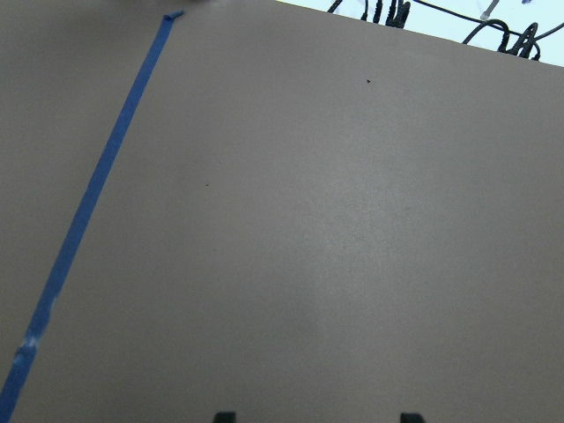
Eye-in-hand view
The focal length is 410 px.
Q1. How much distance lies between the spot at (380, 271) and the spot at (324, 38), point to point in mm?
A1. 229 mm

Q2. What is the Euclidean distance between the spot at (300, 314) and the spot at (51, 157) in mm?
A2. 206 mm

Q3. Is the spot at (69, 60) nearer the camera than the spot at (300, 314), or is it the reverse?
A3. the spot at (300, 314)

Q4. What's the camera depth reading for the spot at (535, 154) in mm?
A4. 355 mm

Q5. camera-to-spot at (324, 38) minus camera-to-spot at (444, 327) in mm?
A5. 109 mm

